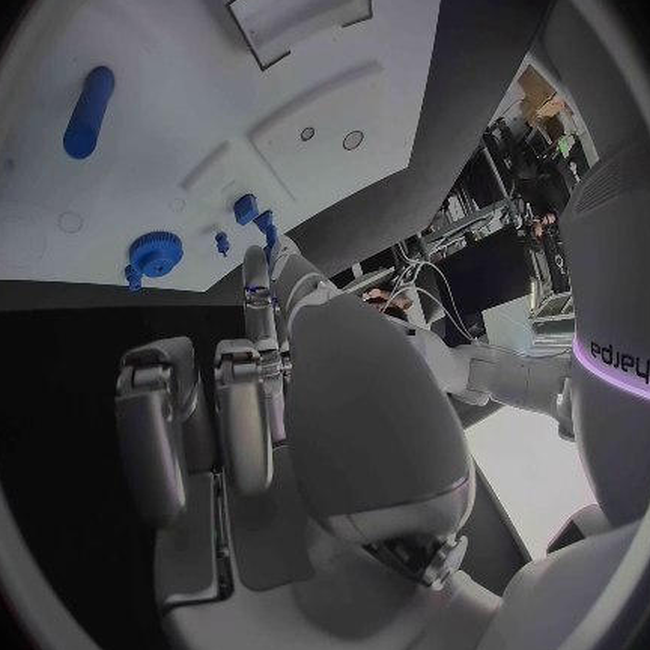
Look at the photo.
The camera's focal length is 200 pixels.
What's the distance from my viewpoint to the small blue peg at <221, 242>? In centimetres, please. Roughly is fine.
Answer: About 20 centimetres
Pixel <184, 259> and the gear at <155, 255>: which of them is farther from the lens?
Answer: Pixel <184, 259>
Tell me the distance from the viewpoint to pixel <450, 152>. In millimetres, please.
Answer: About 246 millimetres
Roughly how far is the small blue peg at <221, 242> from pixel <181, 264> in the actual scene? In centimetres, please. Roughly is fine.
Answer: About 8 centimetres
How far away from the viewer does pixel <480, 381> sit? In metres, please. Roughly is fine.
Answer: About 0.36 metres
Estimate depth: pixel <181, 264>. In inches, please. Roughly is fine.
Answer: About 9 inches
